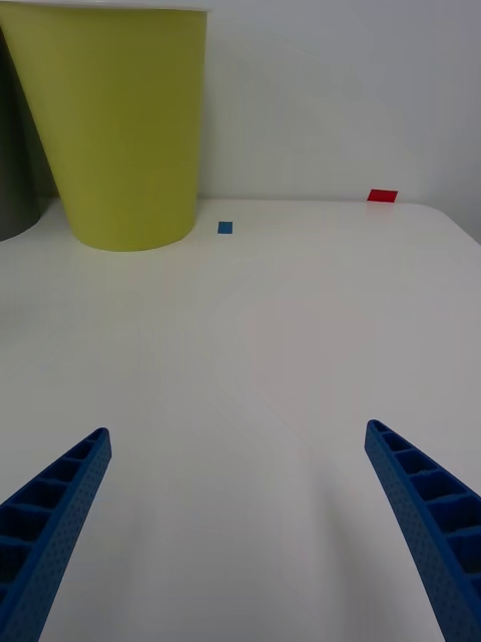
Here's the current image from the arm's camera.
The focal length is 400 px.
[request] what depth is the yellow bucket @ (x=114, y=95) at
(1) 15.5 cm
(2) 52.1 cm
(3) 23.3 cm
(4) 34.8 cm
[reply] 4
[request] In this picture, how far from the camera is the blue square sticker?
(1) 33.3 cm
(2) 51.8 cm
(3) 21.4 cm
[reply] 2
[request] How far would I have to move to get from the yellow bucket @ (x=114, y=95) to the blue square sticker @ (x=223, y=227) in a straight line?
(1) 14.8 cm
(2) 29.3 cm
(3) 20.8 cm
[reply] 3
